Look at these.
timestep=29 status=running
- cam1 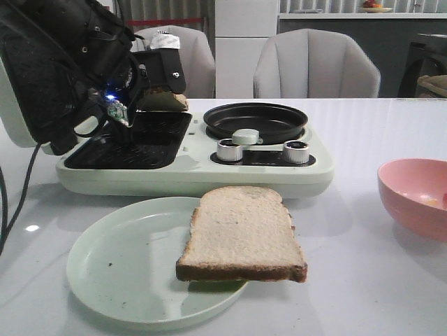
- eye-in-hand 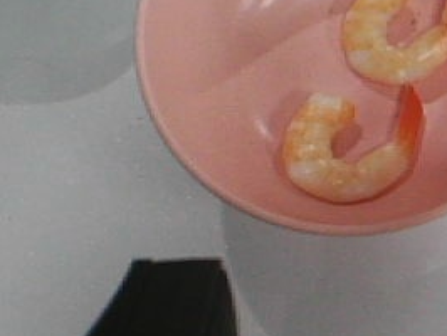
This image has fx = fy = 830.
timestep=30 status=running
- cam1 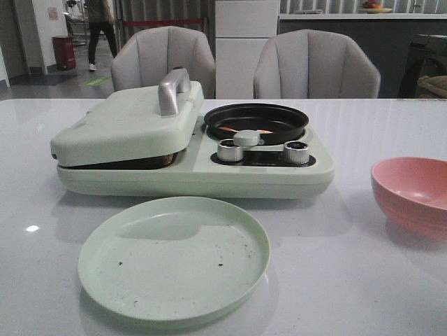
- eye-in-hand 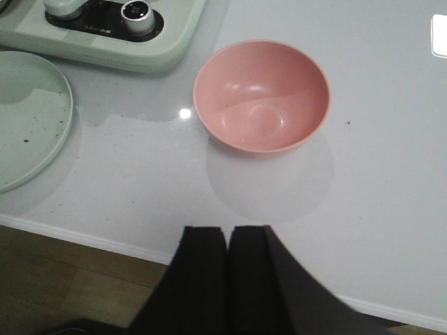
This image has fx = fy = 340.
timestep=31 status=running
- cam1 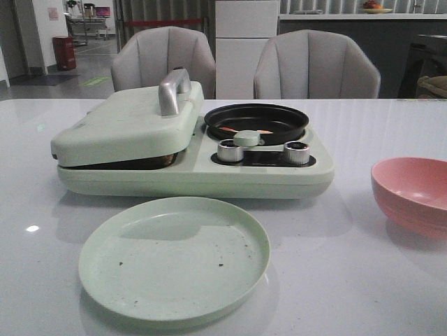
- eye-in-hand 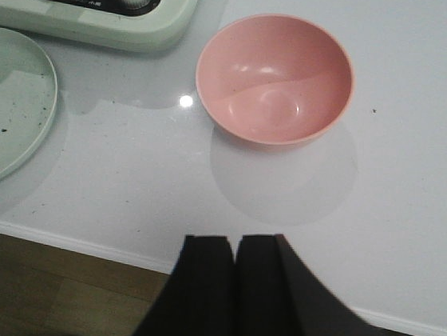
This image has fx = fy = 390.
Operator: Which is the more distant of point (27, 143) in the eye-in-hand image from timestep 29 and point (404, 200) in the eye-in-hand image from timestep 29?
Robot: point (27, 143) in the eye-in-hand image from timestep 29
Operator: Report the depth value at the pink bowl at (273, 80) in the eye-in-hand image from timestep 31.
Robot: 15.1 inches
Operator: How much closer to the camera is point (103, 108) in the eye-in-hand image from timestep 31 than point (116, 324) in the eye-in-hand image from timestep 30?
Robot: 25.1 inches
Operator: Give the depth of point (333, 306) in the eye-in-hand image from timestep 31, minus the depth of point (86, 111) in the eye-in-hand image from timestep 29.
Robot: -9.9 inches
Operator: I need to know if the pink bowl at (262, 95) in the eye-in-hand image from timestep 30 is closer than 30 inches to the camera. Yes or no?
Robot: yes
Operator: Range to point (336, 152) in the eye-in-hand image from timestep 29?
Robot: 11.3 inches
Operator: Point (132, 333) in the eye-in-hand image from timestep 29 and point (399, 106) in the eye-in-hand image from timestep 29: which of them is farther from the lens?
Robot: point (399, 106) in the eye-in-hand image from timestep 29
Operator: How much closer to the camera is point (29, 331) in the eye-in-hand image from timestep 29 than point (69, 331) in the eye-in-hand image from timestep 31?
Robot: 29.6 inches
